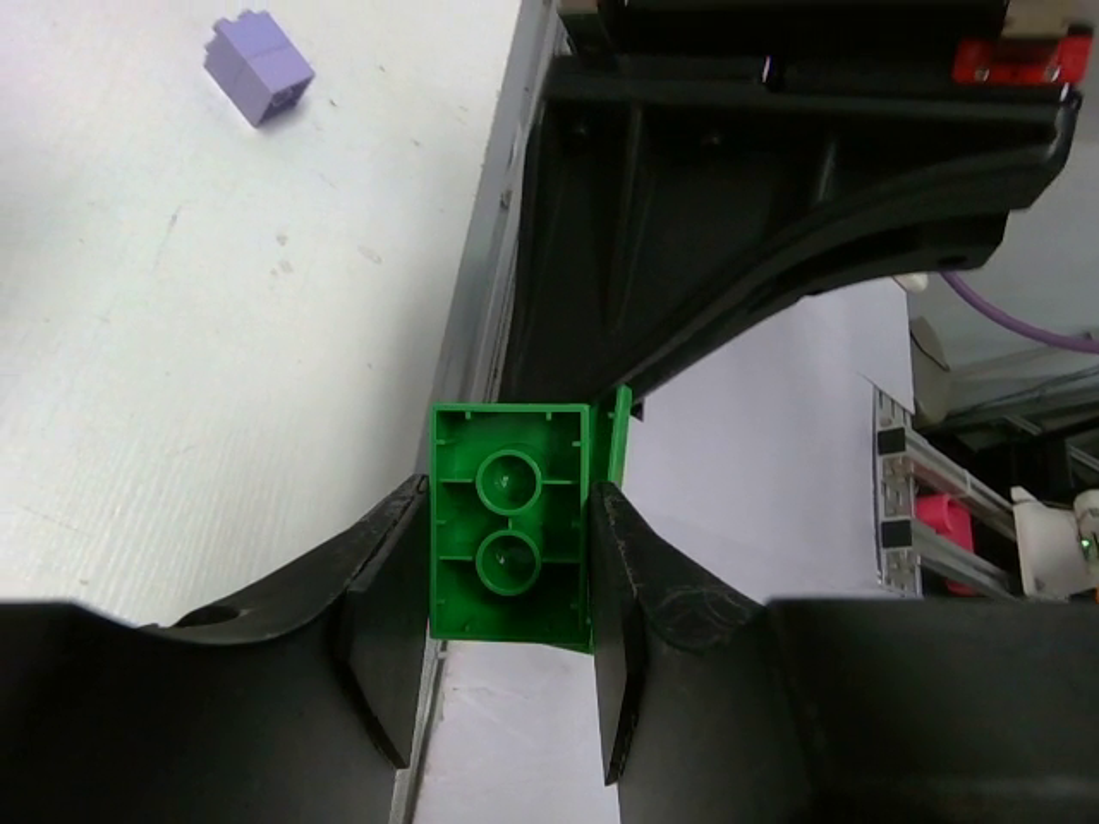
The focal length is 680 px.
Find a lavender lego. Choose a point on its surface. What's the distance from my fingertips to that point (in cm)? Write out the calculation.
Where the fingertips would meet: at (512, 494), depth ≈ 14.9 cm
Lavender lego: at (253, 60), depth ≈ 33.7 cm
Forward = object depth - fingertip depth = 33.7 - 14.9 = 18.8 cm
Right of the fingertips ≈ -13.8 cm
Down from the fingertips ≈ -19.7 cm
Straight-line distance = √(forward² + right² + down²) = √(18.8² + (-13.8)² + (-19.7)²) = 30.5 cm
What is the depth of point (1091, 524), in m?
0.839
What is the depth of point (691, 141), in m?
0.148
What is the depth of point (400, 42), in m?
0.443
